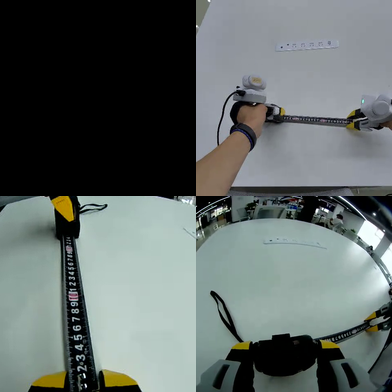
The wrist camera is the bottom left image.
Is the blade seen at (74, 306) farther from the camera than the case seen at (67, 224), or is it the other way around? The case.
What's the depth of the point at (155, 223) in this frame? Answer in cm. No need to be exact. Approx. 36 centimetres.
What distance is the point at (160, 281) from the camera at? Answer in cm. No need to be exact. Approx. 21 centimetres.
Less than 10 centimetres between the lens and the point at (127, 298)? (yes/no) No.
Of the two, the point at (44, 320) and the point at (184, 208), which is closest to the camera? The point at (44, 320).
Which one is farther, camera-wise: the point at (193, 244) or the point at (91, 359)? The point at (193, 244).
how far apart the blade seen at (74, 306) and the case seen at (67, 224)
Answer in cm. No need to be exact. Approx. 17 centimetres.
